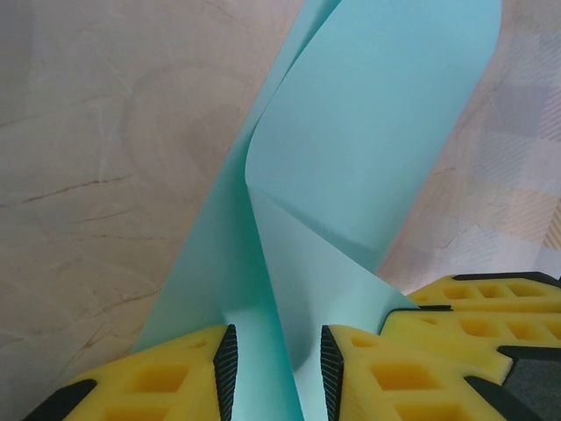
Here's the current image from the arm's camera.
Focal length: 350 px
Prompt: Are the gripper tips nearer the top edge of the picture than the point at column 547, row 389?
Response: yes

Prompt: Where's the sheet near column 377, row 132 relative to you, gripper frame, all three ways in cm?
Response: right: 3.4, then up: 4.6, then forward: 4.8

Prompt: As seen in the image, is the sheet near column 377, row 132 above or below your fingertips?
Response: above

